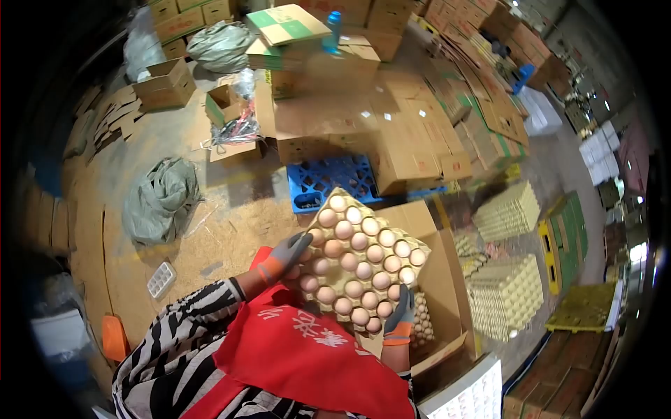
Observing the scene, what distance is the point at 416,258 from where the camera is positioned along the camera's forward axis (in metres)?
0.497

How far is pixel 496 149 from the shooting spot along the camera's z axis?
1.169 m

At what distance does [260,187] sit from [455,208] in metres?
1.616

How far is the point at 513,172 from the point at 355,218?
2549 mm

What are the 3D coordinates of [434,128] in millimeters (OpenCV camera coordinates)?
(688, -526, 1335)

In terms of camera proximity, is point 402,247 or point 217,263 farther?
point 217,263

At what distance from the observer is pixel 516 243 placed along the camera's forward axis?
1722 mm

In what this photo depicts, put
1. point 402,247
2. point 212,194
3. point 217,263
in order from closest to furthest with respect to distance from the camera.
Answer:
point 402,247
point 217,263
point 212,194

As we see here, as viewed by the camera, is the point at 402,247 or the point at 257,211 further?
the point at 257,211

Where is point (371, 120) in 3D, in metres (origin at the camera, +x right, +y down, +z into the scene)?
(0.217, -0.518, 1.259)

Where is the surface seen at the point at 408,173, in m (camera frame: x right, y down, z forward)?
(0.407, -0.169, 1.161)

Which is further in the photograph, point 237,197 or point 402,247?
point 237,197

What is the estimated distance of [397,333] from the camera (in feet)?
1.252

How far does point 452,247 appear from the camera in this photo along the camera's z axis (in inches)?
29.20

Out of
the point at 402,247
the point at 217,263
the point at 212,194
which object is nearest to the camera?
the point at 402,247

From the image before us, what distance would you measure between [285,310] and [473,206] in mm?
2016

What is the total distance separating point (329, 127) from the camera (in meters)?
1.166

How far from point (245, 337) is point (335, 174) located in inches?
52.69

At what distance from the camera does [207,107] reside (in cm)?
114.0

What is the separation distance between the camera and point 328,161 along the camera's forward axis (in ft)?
4.929

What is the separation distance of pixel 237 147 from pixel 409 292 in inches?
46.50

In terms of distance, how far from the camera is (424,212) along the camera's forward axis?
871mm

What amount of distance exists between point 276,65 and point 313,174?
766 millimetres
